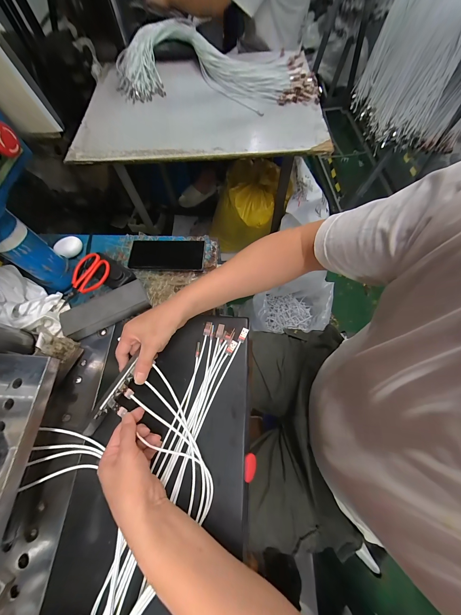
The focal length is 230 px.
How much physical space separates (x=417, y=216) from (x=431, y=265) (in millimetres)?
52

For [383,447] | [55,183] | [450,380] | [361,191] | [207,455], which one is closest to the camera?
[450,380]

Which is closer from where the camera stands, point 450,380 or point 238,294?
point 450,380

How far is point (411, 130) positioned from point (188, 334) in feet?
4.082

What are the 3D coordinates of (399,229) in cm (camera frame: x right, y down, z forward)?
(17.9, -8.3, 24.6)

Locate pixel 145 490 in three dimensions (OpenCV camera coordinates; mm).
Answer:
(-102, 220, 277)

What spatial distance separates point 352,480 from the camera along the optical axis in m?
0.308

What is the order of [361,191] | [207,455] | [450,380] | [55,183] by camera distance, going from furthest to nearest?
1. [55,183]
2. [361,191]
3. [207,455]
4. [450,380]

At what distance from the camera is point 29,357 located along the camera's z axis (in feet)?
1.005

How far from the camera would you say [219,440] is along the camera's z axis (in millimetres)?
373

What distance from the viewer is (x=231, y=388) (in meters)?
0.400

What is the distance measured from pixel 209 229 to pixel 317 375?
1052mm

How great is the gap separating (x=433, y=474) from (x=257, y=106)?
1014 mm

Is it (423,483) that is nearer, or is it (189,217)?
(423,483)

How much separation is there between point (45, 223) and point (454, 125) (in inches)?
85.66

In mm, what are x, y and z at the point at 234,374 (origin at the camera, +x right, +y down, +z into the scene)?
(8, 118, 409)

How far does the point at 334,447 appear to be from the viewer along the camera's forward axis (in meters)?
0.367

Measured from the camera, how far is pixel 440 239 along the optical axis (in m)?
0.206

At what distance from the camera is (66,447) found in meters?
0.350

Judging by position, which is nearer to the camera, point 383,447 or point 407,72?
point 383,447

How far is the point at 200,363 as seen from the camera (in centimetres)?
41.6

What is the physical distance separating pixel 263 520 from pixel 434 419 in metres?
0.383

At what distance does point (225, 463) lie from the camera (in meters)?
0.363
